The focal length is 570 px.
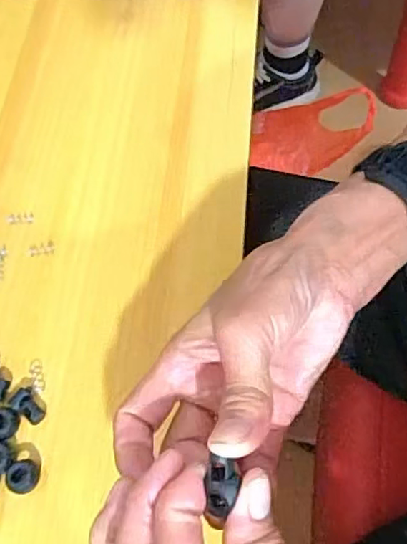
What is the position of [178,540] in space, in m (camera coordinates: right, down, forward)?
(-0.008, 0.089, 0.204)

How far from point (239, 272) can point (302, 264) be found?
29 mm

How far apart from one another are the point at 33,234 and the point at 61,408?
0.386 ft

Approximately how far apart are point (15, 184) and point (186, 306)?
15.3 centimetres

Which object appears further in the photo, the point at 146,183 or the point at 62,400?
the point at 146,183

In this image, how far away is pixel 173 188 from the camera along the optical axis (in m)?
0.397

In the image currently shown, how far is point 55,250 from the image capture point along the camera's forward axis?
0.385 metres

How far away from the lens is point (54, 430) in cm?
34.5

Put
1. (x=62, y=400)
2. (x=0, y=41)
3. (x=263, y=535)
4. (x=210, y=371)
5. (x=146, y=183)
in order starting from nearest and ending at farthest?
1. (x=263, y=535)
2. (x=210, y=371)
3. (x=62, y=400)
4. (x=146, y=183)
5. (x=0, y=41)

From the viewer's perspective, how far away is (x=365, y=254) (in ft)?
0.898

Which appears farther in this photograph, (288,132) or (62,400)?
(288,132)

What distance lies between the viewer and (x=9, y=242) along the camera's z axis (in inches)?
15.43

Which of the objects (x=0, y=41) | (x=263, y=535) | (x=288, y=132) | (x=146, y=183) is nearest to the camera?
(x=263, y=535)

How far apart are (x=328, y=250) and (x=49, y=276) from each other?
195 millimetres

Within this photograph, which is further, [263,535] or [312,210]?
[312,210]

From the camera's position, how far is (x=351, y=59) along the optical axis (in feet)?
2.952

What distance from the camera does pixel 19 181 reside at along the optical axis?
40.8cm

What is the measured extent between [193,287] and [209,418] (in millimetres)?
119

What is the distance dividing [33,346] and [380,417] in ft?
0.975

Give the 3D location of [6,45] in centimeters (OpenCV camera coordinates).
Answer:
(-15.8, -18.2, 45.3)

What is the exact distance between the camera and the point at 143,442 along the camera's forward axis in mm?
258

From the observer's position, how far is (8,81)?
17.30 inches

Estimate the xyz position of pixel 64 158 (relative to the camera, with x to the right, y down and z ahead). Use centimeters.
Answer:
(-10.1, -8.4, 41.5)
